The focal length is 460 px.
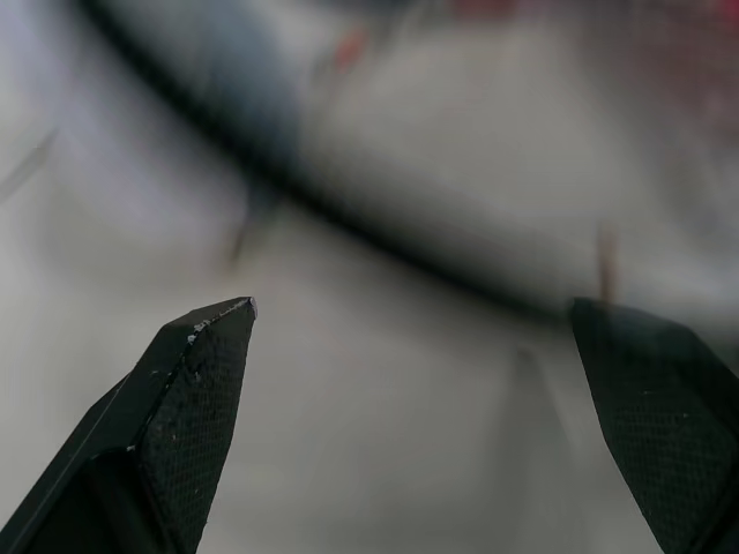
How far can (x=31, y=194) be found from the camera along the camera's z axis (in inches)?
6.10

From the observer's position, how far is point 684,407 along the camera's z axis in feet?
0.208

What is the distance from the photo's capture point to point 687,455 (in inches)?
2.50

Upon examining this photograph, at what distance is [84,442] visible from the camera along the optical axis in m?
0.057

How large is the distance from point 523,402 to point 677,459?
0.039 m

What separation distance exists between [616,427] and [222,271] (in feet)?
0.328

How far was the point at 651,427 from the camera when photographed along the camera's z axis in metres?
0.071

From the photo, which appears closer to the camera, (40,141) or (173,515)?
(173,515)

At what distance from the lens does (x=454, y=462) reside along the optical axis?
97 millimetres

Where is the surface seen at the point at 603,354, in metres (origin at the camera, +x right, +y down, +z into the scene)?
(0.043, 0.014, 0.083)

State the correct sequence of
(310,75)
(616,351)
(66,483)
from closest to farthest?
(66,483) < (616,351) < (310,75)

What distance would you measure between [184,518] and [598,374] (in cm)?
7.4

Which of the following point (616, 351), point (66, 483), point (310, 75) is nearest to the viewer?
point (66, 483)

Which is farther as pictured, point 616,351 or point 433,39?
point 433,39

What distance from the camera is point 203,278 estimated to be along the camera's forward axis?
0.126 m

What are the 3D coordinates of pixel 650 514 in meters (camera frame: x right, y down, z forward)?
(0.044, 0.037, 0.071)

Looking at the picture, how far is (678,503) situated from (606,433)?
0.056ft

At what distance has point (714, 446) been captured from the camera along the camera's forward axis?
5.9 cm

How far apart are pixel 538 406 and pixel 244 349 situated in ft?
0.212

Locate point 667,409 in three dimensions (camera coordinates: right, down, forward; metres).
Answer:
(0.044, 0.019, 0.067)

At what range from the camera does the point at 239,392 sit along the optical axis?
88mm

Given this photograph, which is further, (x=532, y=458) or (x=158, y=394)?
(x=532, y=458)

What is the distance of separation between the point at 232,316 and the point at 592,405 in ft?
0.257
